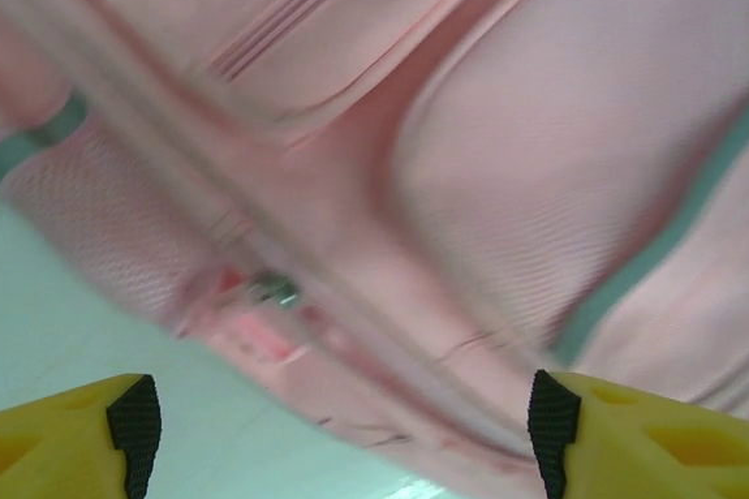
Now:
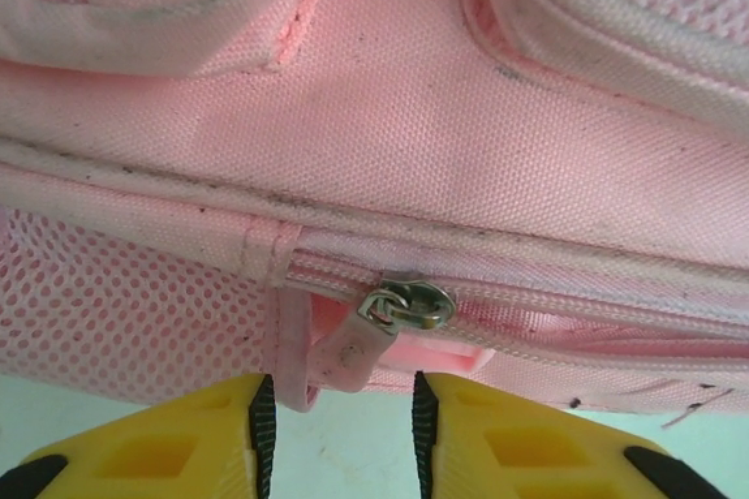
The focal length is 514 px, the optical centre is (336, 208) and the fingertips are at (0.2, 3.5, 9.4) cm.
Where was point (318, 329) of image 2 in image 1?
[218, 286]
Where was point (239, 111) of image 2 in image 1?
[256, 159]
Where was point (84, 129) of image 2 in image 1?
[184, 124]
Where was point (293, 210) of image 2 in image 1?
[254, 215]
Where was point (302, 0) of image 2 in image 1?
[307, 136]
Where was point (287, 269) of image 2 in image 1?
[232, 241]
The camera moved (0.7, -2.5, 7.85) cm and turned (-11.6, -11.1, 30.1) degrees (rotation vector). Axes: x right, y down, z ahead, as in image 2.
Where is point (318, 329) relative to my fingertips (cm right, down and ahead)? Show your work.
In image 1: (218, 286)
Lens distortion: small
Without the rotation = (218, 286) rotated by (11.6, 11.1, -30.1) degrees = (343, 207)
Disparity in y = 207 − 329 = -122 px
Pixels from centre = 207 − 208 = -1 px
Depth = (focal length × move down − pixels from centre × move ahead) ÷ disparity = (514 × (-2.5) − (-1) × 7.85) ÷ (-122) = (-1285 − (-7.85)) ÷ (-122) = -1277.15 ÷ (-122) = 10.5 cm
Right of the camera = (x − centre x) × depth ÷ focal length = (318 − 336) × 10.5 ÷ 514 = -0.4 cm
Down from the camera = (y − centre y) × depth ÷ focal length = (329 − 208) × 10.5 ÷ 514 = 2.5 cm
Offset = (right, down, depth) − fingertips = (-0.4, 2.5, 10.5) − (0.2, 3.5, 9.4) = (-0.6, -1.0, 1.1) cm
Is that point where the fingertips would close? maybe
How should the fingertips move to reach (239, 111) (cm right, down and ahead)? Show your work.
In image 1: (256, 159)
Lens distortion: small
Without the rotation = (256, 159) rotated by (11.6, 11.1, -30.1) degrees = (310, 79)
Disparity in x = 310 − 239 = 71 px
Pixels from centre = 310 − 336 = -26 px
Depth = (focal length × move right − pixels from centre × move ahead) ÷ disparity = (514 × 0.7 − (-26) × 7.85) ÷ 71 = (359.8 − (-204.1)) ÷ 71 = 563.9 ÷ 71 = 7.9 cm
Right of the camera = (x − centre x) × depth ÷ focal length = (239 − 336) × 7.9 ÷ 514 = -1.5 cm
Down from the camera = (y − centre y) × depth ÷ focal length = (111 − 208) × 7.9 ÷ 514 = -1.5 cm
Offset = (right, down, depth) − fingertips = (-1.5, -1.5, 7.9) − (0.2, 3.5, 9.4) = (-1.7, -5.0, -1.5) cm
Is that point where the fingertips would close? no
